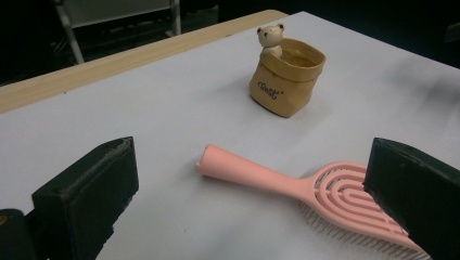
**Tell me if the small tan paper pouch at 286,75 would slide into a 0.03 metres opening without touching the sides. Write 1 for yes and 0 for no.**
0

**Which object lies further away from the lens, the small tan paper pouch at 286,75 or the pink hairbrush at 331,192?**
The small tan paper pouch

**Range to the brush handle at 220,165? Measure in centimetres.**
21.7 centimetres

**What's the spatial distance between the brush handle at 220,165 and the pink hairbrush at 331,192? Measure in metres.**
0.102 metres

